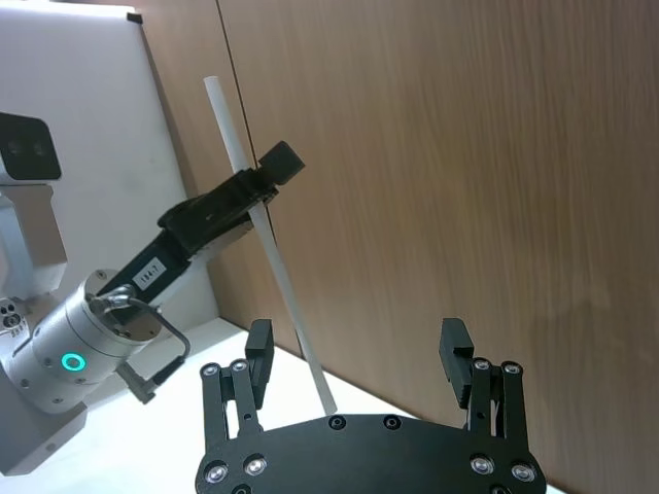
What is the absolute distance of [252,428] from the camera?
13.0 cm

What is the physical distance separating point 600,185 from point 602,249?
4.3 cm

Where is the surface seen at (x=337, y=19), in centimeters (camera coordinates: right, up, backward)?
(0.6, 22.0, -38.7)

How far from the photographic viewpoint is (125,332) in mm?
254

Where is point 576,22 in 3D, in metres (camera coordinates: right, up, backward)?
(0.145, 0.134, -0.238)

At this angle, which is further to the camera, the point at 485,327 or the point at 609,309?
the point at 485,327

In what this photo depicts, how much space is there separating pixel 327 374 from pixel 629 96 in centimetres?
51.2

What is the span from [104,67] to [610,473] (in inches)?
37.49

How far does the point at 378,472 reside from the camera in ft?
0.329

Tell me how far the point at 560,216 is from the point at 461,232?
0.085 m

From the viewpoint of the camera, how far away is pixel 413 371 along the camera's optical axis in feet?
1.520

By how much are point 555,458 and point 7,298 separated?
44.3cm

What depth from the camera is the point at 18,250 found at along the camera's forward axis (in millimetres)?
263

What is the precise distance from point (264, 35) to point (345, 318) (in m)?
0.371

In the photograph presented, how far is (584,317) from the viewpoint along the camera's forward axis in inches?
11.39

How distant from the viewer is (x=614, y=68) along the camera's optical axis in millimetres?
230

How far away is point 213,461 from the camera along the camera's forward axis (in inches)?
4.18

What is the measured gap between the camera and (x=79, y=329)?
24.5cm

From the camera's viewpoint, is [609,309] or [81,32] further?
[81,32]

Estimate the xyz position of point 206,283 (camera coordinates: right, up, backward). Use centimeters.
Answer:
(-29.3, -8.6, -94.9)

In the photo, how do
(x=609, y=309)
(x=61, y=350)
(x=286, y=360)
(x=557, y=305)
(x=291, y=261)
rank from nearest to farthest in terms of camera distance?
(x=61, y=350) → (x=609, y=309) → (x=557, y=305) → (x=291, y=261) → (x=286, y=360)

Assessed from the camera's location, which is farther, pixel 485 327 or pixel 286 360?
pixel 286 360

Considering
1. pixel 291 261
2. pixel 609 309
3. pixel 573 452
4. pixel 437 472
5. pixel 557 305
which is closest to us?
pixel 437 472
